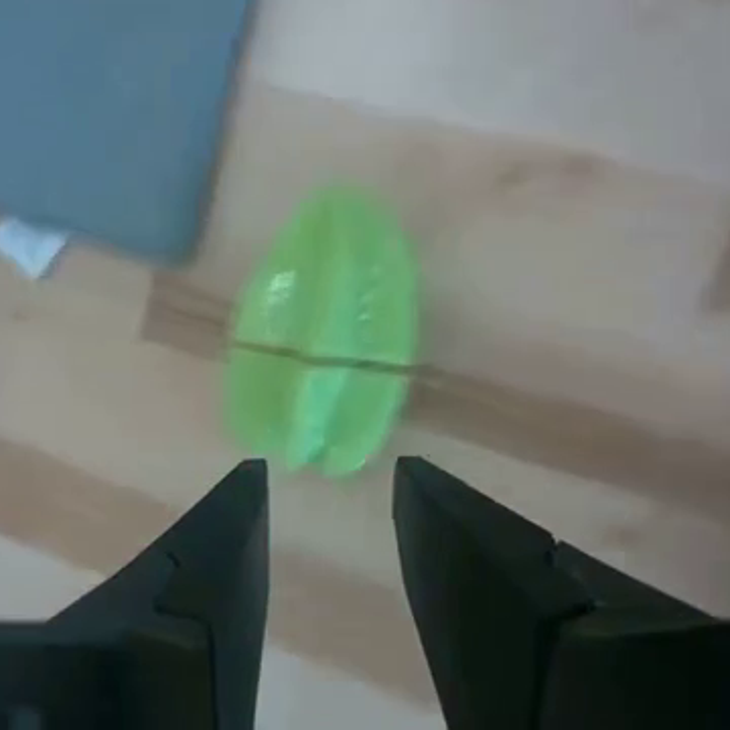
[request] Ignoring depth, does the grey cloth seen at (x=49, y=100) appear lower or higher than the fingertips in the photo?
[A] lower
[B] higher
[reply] B
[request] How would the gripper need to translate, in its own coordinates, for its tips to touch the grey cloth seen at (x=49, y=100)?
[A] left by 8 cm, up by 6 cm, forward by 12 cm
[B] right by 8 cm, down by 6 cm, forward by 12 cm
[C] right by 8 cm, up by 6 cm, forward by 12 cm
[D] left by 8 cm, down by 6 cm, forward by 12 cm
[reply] A
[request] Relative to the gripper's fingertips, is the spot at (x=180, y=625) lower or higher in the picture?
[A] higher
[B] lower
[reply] B
